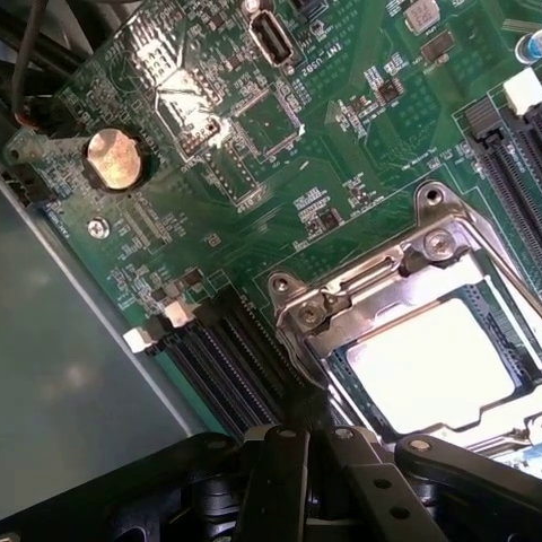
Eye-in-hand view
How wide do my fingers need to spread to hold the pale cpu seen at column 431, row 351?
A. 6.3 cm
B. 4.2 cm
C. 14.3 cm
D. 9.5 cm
B. 4.2 cm

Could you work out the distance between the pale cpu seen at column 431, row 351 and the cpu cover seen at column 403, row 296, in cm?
2.1 cm

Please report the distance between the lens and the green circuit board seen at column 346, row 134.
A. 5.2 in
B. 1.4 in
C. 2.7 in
A. 5.2 in

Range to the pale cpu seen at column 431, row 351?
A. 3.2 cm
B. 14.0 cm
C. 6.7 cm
B. 14.0 cm

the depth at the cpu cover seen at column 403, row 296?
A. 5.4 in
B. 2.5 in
A. 5.4 in

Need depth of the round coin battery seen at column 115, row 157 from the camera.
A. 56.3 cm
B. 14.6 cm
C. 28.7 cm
B. 14.6 cm

